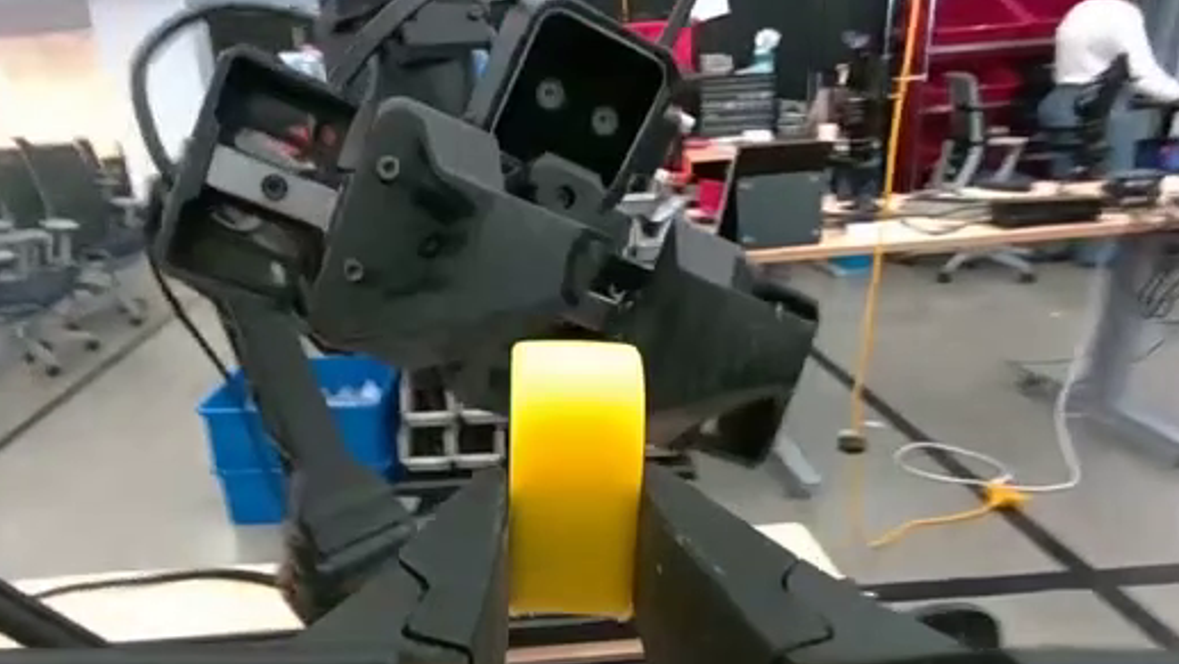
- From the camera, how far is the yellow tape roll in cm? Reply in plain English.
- I'd say 9.5 cm.
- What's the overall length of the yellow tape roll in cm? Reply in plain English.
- Roughly 3.6 cm.
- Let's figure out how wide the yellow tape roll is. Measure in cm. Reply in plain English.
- 1.7 cm
